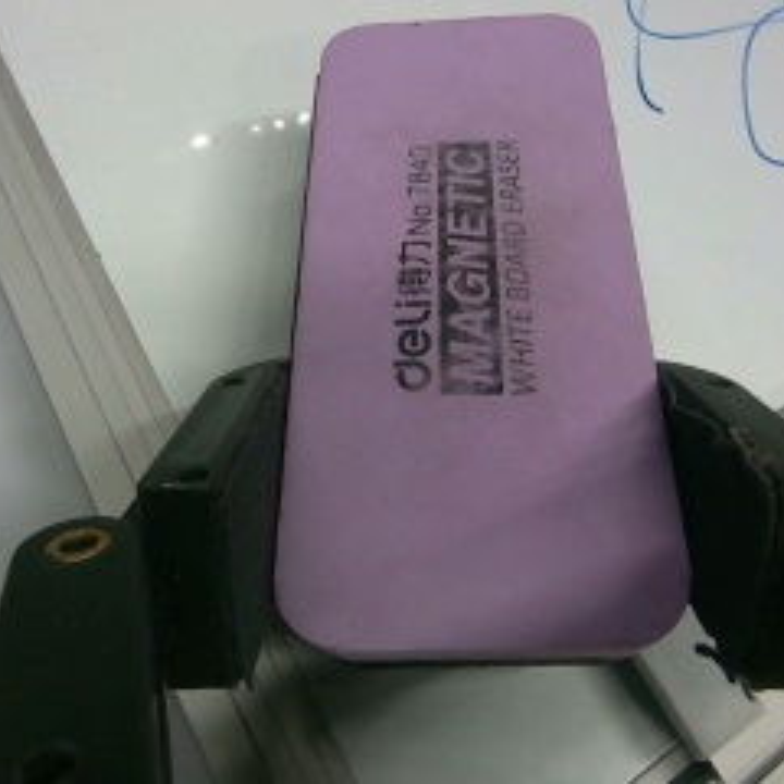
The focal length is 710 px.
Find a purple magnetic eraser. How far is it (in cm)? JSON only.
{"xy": [481, 547], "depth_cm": 8.1}
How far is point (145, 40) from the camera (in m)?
0.161
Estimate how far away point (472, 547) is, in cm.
8.1
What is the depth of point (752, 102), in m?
0.203
